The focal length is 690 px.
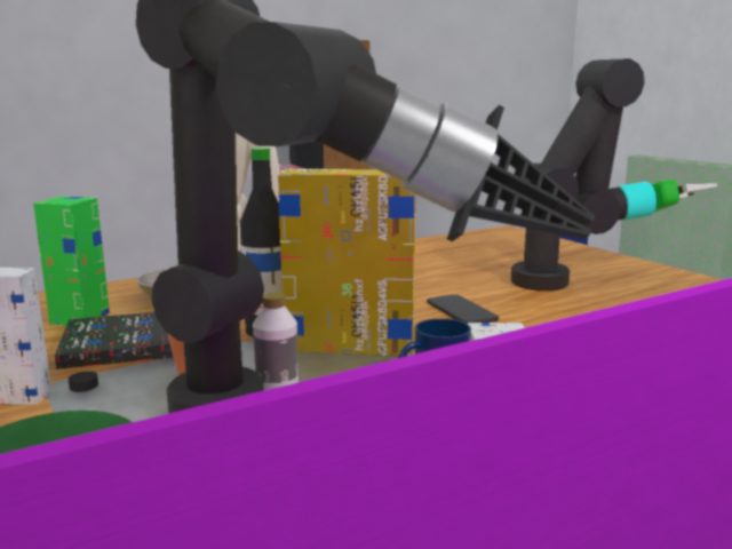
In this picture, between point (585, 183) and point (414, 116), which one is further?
point (585, 183)

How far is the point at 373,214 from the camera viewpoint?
0.993 m

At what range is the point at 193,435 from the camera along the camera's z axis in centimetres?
48.9

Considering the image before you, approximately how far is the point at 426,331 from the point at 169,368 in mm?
375

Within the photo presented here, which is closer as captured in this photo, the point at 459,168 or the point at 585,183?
the point at 459,168

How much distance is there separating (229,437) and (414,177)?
0.813ft

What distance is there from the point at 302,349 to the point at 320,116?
1.941 ft

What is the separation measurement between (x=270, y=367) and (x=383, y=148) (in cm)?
44.9

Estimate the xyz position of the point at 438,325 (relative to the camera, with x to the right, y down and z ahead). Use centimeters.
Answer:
(10.1, 7.1, 96.4)

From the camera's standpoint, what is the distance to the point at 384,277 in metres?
1.016

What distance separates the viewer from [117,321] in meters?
1.133

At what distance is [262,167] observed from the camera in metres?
1.069

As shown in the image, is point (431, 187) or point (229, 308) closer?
point (431, 187)

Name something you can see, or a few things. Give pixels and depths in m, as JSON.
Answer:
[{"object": "bottle", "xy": [276, 343], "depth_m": 0.904}, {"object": "cap", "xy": [82, 381], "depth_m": 0.929}, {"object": "box", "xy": [71, 257], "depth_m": 1.145}]

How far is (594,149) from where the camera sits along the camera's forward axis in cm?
135.3

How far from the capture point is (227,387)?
0.846m

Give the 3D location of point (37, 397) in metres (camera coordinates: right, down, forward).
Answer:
(-0.425, 0.159, 0.893)

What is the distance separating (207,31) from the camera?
0.643m
